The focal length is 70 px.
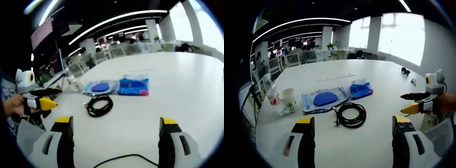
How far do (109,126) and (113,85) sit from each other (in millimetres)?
214

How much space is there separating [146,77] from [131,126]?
205mm

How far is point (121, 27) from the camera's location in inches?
168.77

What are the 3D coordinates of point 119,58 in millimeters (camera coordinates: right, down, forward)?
(57, -392, 1034)

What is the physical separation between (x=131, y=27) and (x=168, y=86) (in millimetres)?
5844

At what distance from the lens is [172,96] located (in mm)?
211

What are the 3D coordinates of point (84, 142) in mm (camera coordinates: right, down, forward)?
(-92, 171, 159)

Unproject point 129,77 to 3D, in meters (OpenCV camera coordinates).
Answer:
(0.064, -0.033, 0.317)

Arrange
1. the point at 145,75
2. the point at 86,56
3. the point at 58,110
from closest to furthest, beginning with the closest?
the point at 145,75, the point at 58,110, the point at 86,56

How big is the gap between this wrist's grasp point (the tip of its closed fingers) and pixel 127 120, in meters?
0.090

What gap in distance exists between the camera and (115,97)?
12.10 inches

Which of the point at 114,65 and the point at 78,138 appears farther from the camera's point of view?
the point at 114,65

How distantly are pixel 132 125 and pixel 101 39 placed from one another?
12.129 feet

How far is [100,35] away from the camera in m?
4.593

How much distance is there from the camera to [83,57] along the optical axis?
332.5 centimetres

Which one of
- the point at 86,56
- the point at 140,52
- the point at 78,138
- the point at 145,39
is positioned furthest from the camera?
the point at 145,39

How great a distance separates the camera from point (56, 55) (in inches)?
22.33

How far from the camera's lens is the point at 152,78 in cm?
34.7

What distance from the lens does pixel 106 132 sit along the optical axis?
18.1 cm

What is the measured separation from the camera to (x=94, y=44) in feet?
15.817

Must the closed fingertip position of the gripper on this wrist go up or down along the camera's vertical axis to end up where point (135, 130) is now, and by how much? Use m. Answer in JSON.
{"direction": "down", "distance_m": 0.065}

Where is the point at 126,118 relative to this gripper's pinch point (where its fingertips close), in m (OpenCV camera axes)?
(0.023, 0.046, 0.079)

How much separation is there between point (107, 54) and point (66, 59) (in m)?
3.095

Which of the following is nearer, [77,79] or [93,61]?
[77,79]

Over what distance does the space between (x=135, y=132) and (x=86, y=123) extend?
0.165 meters

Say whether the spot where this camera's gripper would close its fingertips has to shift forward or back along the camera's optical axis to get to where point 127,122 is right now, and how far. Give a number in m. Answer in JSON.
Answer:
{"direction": "forward", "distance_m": 0.066}

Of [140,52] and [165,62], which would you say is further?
[140,52]
